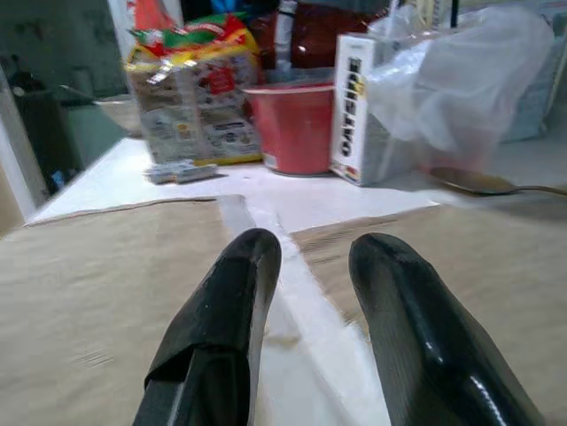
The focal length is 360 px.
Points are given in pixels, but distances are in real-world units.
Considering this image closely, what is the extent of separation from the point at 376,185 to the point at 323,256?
0.14 meters

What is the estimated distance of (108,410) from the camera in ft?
0.42

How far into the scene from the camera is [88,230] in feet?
0.92

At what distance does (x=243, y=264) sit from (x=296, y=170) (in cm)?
29.7

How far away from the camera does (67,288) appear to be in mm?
204

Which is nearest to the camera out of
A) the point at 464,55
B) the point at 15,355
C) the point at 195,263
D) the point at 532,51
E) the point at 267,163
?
the point at 15,355

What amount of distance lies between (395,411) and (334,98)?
29.3 cm

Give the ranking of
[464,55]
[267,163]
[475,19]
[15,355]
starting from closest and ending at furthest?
1. [15,355]
2. [464,55]
3. [475,19]
4. [267,163]

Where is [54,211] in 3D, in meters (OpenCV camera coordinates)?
(-0.215, 0.001, 0.328)

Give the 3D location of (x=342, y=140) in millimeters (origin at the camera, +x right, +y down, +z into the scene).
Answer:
(53, -66, 335)

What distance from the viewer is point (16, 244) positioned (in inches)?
10.42

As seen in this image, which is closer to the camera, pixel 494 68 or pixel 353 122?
pixel 494 68

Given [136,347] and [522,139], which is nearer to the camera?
[136,347]

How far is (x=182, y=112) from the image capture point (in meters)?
0.41

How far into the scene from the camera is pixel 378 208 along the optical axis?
282 mm

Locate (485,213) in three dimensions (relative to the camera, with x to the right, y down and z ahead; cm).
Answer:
(14.3, 0.2, 25.4)

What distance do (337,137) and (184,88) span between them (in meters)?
0.19

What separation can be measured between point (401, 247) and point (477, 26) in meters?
0.25

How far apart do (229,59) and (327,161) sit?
159mm

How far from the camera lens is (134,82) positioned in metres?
0.41

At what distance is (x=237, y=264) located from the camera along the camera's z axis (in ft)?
0.26

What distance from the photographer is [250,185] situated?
14.20 inches
